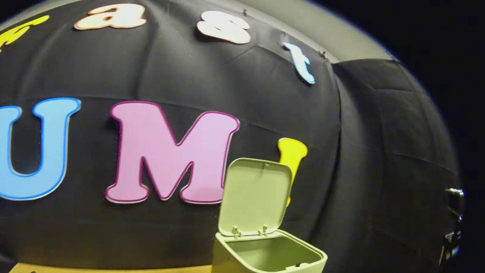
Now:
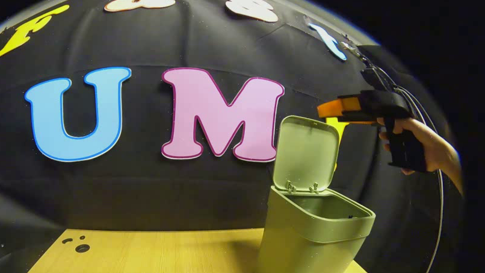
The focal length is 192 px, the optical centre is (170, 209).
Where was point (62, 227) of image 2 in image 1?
[13, 261]
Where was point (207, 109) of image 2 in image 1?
[155, 149]
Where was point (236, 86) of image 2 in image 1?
[187, 122]
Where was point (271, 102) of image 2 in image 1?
[223, 139]
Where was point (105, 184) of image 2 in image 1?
[50, 223]
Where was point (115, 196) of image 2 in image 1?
[61, 235]
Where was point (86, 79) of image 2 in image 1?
[35, 110]
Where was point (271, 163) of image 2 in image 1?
[218, 205]
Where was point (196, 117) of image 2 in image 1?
[142, 158]
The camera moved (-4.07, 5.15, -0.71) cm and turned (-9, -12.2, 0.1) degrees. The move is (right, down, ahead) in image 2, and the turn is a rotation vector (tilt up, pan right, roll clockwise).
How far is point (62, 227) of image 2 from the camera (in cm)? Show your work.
In image 1: (13, 261)
Lens distortion: too large to triangulate
Depth ≈ 69.4 cm
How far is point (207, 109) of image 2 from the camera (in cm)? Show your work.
In image 1: (155, 149)
Lens distortion: too large to triangulate
Depth ≈ 43.0 cm
